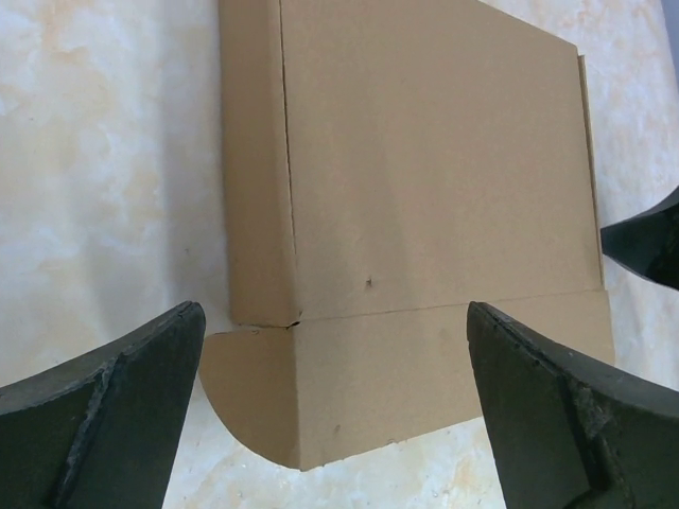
<question>If I'm looking through this camera, how far away is the surface at (229,348)?</question>
<answer>8.1 inches</answer>
<question>Please tell me the depth of the surface at (14,477) as seen from the camera.</question>
<answer>2.4 inches</answer>
<question>What's the depth of the surface at (400,173) in this frame?</question>
<answer>8.9 inches</answer>
<question>Depth to the surface at (457,389), please.</question>
<answer>9.2 inches</answer>
<question>Range to the surface at (277,338)?</question>
<answer>7.4 inches</answer>
<question>Are the camera and the surface at (584,407) separated by more than 2 inches?</question>
<answer>yes</answer>
<question>How far does the surface at (192,130) lie from the point of view of this shot?</question>
<answer>9.1 inches</answer>
